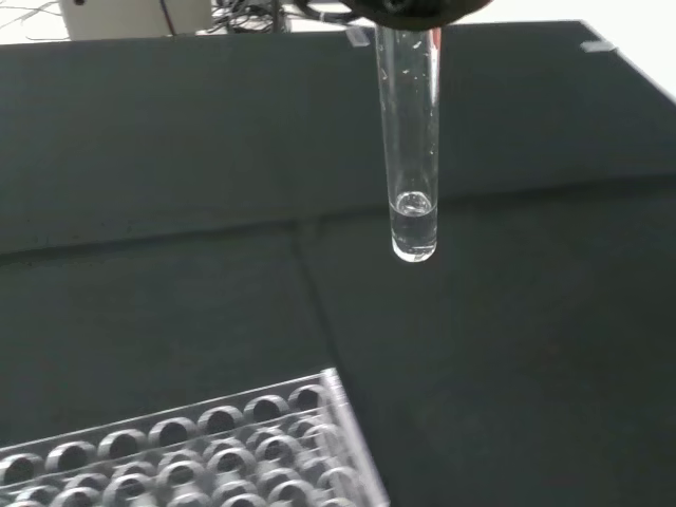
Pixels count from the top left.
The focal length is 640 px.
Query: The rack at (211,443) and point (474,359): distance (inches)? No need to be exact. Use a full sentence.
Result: The rack at (211,443) and point (474,359) are 8 inches apart.
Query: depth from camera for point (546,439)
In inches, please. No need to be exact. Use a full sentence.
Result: The image puts point (546,439) at a depth of 16 inches.
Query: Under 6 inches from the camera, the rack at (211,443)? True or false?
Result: False
